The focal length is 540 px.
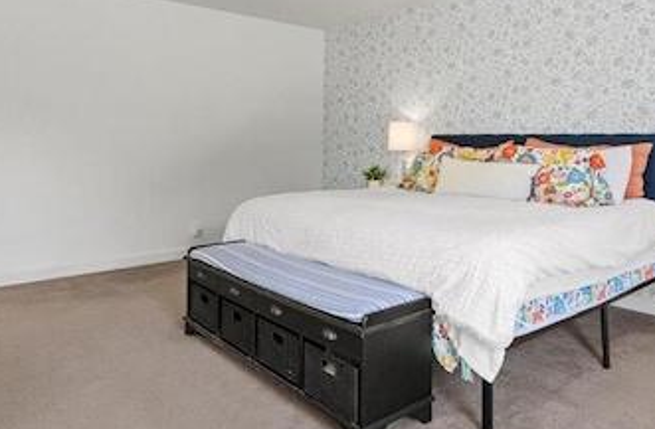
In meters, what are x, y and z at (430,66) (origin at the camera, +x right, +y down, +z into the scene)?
(0.93, -1.36, 4.81)

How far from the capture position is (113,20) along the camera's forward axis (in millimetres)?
4441

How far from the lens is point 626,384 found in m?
2.61

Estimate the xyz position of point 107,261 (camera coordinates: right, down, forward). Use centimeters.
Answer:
(-186, 38, 468)

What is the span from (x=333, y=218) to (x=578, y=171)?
158 centimetres

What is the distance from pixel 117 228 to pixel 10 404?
8.12 ft

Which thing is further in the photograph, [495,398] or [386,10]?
[386,10]

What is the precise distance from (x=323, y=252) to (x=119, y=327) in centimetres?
145

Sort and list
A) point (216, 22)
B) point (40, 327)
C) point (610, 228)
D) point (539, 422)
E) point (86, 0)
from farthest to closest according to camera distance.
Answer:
point (216, 22), point (86, 0), point (40, 327), point (610, 228), point (539, 422)

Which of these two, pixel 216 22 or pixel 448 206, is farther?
pixel 216 22

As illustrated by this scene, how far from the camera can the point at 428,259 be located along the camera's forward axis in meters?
2.25

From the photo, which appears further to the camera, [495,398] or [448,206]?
[448,206]

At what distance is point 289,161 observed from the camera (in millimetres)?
5818

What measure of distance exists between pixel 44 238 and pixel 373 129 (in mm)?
3100

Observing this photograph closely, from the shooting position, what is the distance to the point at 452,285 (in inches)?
84.2

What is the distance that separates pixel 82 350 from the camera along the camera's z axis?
2.98 meters

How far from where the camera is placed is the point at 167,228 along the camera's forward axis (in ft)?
16.5

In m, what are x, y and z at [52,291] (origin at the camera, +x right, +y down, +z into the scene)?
(-2.00, 0.54, 4.05)

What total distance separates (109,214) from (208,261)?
6.84 ft

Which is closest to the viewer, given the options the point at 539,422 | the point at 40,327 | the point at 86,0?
the point at 539,422

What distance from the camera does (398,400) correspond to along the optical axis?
7.01 feet

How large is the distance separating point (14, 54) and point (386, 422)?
12.4 feet

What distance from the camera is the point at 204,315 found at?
9.94ft
